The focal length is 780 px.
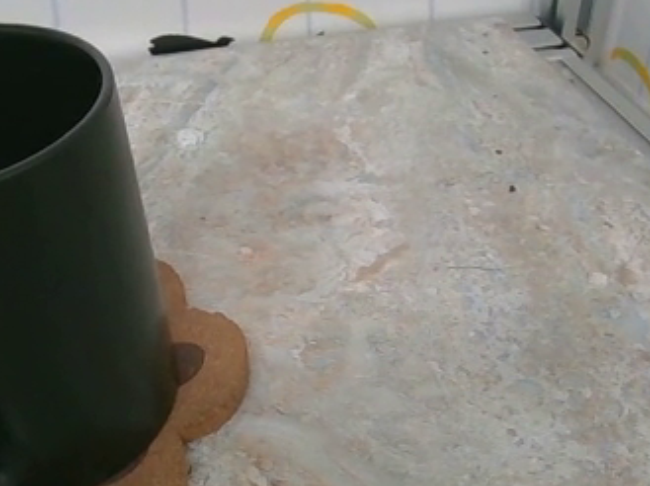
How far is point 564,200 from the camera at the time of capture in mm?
314

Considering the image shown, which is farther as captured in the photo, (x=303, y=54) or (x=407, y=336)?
(x=303, y=54)

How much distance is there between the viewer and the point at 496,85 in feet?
1.295

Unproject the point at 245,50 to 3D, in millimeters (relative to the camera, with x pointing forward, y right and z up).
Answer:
(435, -43, 105)

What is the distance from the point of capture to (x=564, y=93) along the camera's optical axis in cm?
38.7

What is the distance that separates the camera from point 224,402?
0.228 meters

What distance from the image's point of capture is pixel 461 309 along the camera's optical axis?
0.866ft

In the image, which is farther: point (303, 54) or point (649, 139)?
point (303, 54)

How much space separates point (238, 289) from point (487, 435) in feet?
0.336

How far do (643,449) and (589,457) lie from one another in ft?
0.053

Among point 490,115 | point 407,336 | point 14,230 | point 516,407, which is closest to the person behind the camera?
point 14,230

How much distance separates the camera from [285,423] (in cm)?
22.6

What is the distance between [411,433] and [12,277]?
0.121 metres

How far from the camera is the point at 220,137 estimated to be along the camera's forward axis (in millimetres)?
360

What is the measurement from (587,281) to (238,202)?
5.46 inches

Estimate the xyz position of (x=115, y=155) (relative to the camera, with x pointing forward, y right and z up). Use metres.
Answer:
(0.171, -0.046, 0.019)

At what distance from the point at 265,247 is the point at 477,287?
0.080 m

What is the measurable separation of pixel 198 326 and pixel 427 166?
134mm

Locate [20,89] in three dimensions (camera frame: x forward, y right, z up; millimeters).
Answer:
(204, -79, 39)

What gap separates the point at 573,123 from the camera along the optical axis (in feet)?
1.196

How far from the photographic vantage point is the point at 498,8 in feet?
1.688

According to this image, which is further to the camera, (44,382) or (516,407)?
(516,407)

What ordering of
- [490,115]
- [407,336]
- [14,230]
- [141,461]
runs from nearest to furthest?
1. [14,230]
2. [141,461]
3. [407,336]
4. [490,115]
